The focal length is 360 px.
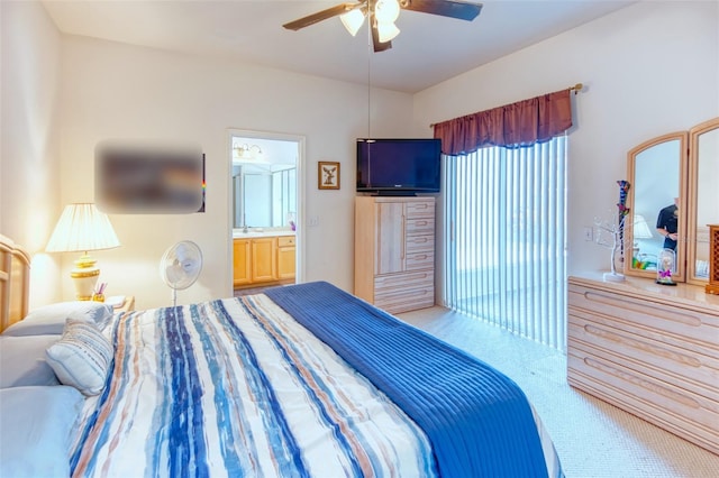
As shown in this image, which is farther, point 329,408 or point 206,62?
point 206,62

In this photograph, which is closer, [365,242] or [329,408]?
[329,408]

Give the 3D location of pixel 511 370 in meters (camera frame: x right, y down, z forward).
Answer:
(1.15, 1.00, 2.75)

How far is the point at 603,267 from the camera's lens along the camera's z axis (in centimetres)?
277

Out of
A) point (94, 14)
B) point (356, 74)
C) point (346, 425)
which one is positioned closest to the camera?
point (346, 425)

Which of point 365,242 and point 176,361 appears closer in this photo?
point 176,361

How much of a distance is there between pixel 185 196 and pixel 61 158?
954 mm

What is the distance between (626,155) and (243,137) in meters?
3.29

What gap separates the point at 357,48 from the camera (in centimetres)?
323

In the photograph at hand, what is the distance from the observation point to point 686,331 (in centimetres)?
191

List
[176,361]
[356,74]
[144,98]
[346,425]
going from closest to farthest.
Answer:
[346,425]
[176,361]
[144,98]
[356,74]

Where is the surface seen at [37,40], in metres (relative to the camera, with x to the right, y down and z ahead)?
(-2.10, -1.30, 2.37)

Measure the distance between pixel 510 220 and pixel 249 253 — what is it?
11.7 ft

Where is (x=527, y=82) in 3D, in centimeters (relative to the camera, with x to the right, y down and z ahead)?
(152, -141, 328)

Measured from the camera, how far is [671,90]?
2359 millimetres

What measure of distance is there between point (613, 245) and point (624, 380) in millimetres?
878

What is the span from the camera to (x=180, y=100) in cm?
336

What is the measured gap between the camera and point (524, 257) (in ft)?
11.0

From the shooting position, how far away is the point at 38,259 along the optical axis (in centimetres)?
241

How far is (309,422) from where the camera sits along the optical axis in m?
1.07

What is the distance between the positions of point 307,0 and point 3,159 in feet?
6.52

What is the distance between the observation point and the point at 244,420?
108cm

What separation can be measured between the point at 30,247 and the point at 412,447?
2597 millimetres
